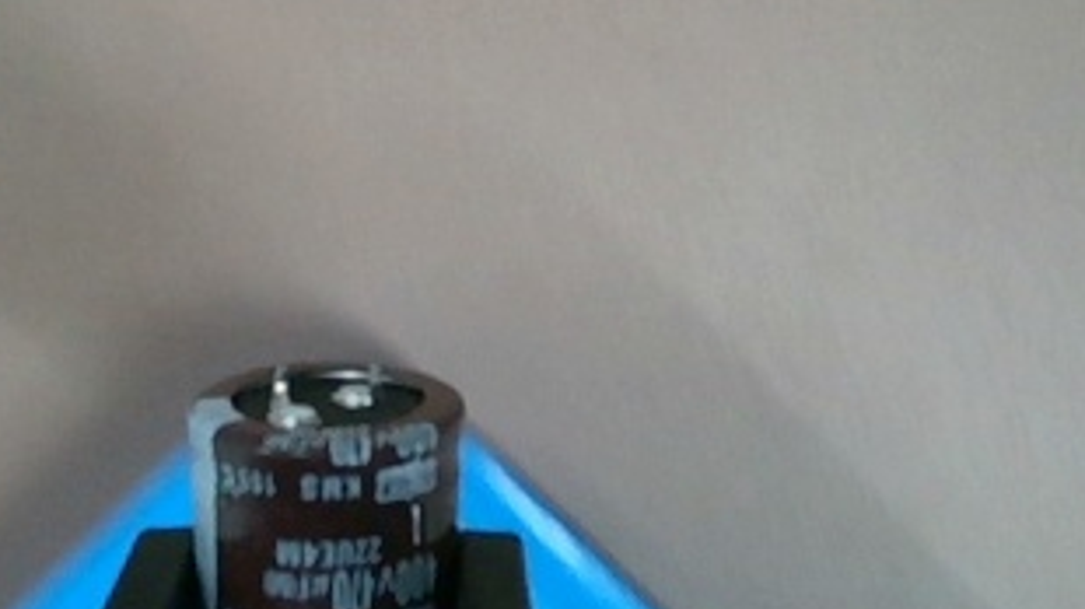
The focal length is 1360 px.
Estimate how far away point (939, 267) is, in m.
0.259
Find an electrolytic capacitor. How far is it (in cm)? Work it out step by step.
Location: (323, 596)
Edge pixels: (204, 607), (453, 607)
Size in the image = 453 − 204 = 249 px
True size ≈ 2.7 cm
Depth = focal length × true size / size in the image = 1360 × 2.7 / 249 = 14.7 cm
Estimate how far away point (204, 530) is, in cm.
14.5
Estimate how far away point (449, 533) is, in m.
0.146
